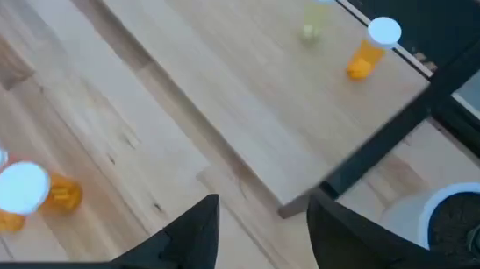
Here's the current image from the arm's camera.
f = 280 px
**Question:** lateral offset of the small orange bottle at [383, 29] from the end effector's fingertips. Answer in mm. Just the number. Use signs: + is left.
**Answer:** -109

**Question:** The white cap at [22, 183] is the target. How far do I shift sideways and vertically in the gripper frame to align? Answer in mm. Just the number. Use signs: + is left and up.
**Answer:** +198, -51

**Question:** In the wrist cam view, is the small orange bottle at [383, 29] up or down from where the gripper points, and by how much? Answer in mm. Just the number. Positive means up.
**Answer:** +74

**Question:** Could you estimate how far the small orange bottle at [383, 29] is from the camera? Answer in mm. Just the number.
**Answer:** 229

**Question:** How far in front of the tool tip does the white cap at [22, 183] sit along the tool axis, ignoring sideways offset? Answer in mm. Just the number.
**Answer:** 123

